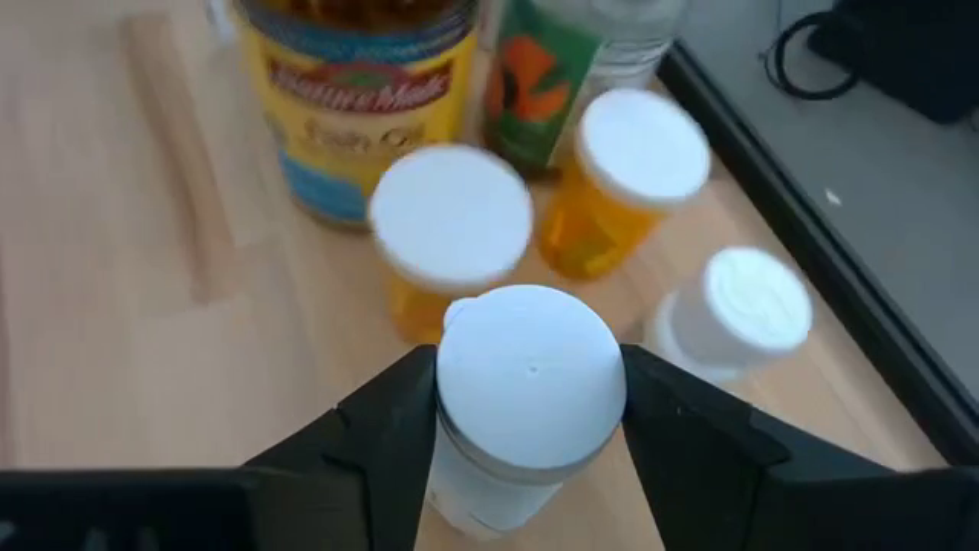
If the small white bottle at pixel x=731, y=322 and the red label at pixel x=358, y=86 were both pushed rightward across the camera's view, which of the small white bottle at pixel x=731, y=322 or the red label at pixel x=358, y=86 would be in the lead?
The small white bottle
If you numbered the red label at pixel x=358, y=86 and the small white bottle at pixel x=731, y=322 from right to left, which would get number 1: the small white bottle at pixel x=731, y=322 or the red label at pixel x=358, y=86?
The small white bottle
